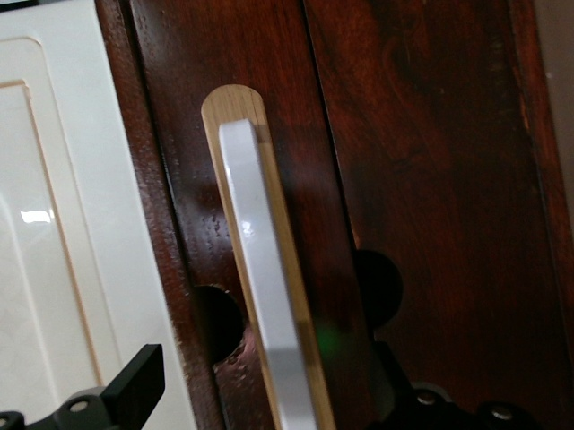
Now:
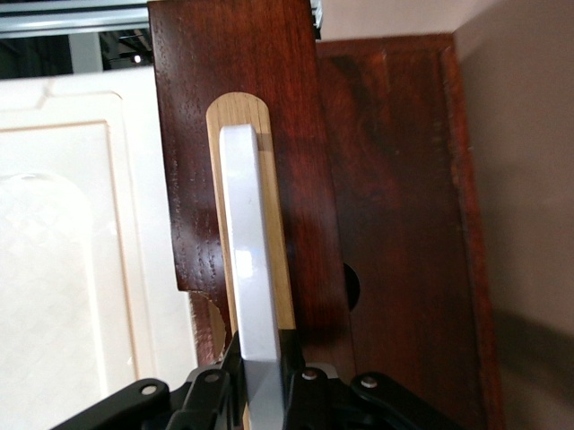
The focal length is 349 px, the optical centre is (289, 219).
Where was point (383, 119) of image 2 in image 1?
[419, 45]
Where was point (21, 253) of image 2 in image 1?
out of view
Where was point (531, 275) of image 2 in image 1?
out of view
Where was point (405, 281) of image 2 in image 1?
[464, 270]
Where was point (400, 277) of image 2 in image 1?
[456, 264]
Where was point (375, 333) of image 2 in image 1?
[427, 343]
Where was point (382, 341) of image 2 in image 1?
[438, 353]
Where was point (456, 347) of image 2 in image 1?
[539, 351]
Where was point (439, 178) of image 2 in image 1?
[502, 123]
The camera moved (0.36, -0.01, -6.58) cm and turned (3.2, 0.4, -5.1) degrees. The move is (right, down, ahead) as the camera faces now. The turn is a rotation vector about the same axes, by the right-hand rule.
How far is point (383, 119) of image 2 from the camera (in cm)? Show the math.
Same point in image 1: (419, 45)
Lens distortion: small
Corrected for the turn = (419, 45) rotated by (-3.2, -0.4, 5.1) degrees = (427, 81)
Disparity in x = 427 - 383 = 44 px
Pixels from centre = 427 - 289 = 138 px
Depth = (focal length × move right - pixels from centre × move ahead) / disparity = (349 × 0.36 - 138 × (-6.58)) / 44 = (125.64 - (-908.04)) / 44 = 1033.68 / 44 = 23.5 cm
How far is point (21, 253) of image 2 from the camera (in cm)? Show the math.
Same point in image 1: out of view, so can't triangulate
Depth ≈ 22.8 cm
